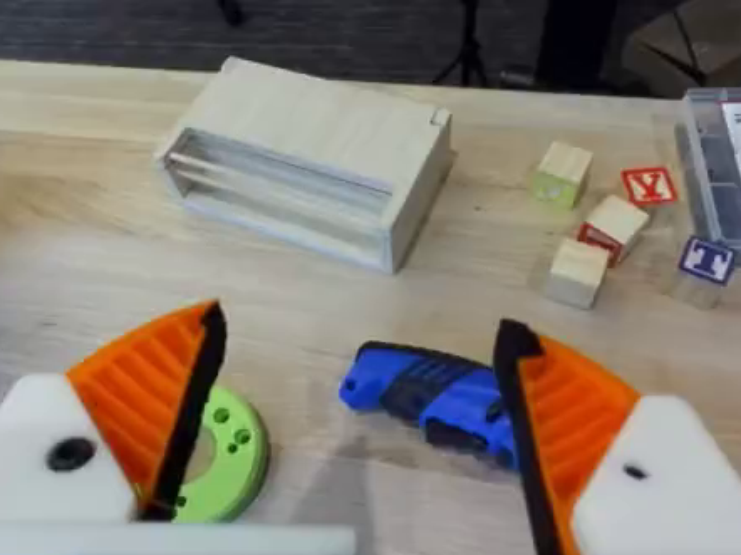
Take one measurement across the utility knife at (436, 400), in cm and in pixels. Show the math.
Actual span ≈ 5.0 cm
Endpoints: (424, 436), (453, 354)
Apparent span = √((453 - 424)² + (436 - 354)²) = 87 px
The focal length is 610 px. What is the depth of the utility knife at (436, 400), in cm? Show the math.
Distance from the camera = focal length · actual span / apparent span = 610 · 5.0 / 87 = 35.1 cm
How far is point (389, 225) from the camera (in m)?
0.381
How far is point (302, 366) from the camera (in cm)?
39.9
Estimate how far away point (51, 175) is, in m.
0.510
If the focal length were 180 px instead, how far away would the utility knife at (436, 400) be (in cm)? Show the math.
Distance from the camera = focal length · actual span / apparent span = 180 · 5.0 / 87 = 10.3 cm
